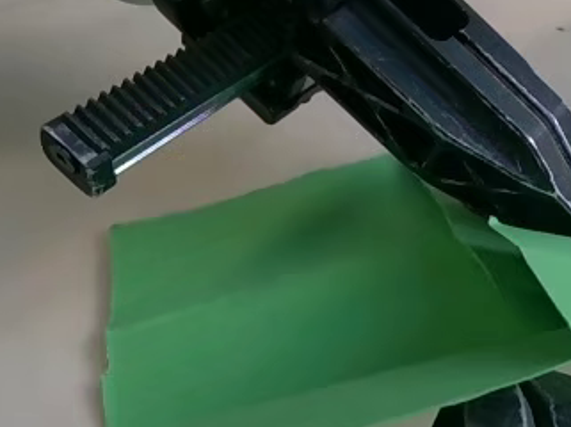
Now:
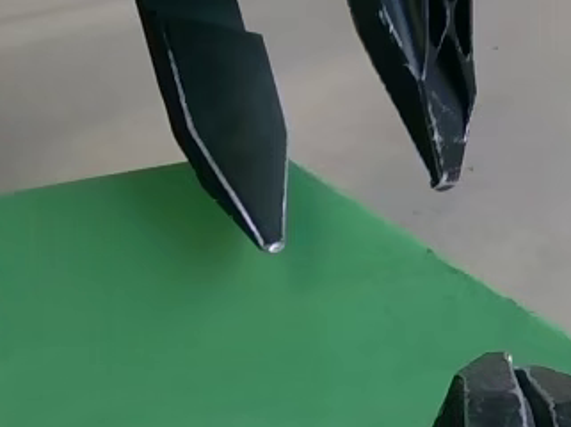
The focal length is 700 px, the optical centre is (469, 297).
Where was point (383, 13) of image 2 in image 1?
moved
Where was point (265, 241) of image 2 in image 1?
moved
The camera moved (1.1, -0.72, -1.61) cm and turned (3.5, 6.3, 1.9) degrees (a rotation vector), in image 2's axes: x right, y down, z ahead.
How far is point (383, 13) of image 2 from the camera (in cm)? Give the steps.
Same point in image 1: it moved, so can't triangulate
Depth by eye ≈ 12.2 cm
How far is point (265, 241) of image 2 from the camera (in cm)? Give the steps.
Same point in image 1: it moved, so can't triangulate
Depth by eye ≈ 14.6 cm
